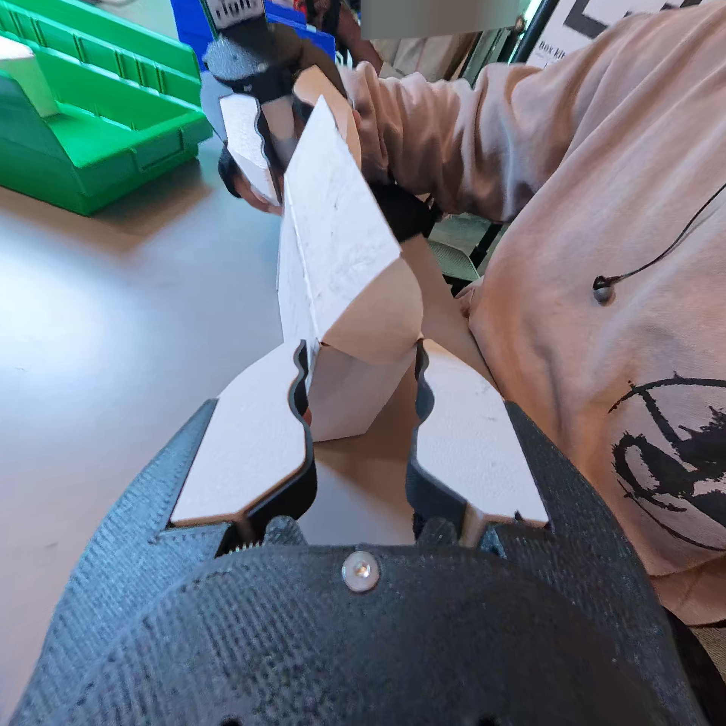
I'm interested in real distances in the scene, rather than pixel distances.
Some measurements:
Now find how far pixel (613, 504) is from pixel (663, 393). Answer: Roughly 102 mm
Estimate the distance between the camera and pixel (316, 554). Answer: Roughly 52 mm
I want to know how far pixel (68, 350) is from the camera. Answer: Roughly 206 mm
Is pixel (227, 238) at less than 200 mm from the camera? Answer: No
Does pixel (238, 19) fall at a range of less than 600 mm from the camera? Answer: Yes
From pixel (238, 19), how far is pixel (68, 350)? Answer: Roughly 276 mm
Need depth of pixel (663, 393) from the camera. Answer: Roughly 221 mm
